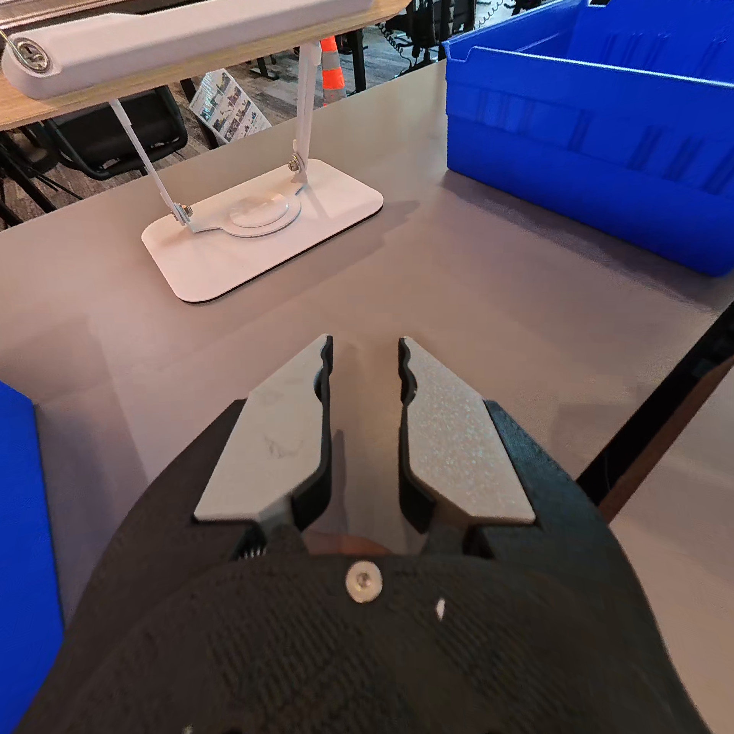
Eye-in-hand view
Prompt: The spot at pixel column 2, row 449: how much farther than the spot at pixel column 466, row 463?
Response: 3.7 inches

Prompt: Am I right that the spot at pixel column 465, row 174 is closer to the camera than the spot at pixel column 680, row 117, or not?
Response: no

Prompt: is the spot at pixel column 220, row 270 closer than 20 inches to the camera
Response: yes

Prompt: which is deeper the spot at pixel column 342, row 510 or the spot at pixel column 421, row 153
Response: the spot at pixel column 421, row 153

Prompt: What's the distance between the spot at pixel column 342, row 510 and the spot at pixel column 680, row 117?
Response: 11.8 inches

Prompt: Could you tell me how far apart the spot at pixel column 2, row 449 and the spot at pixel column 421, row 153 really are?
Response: 18.0 inches

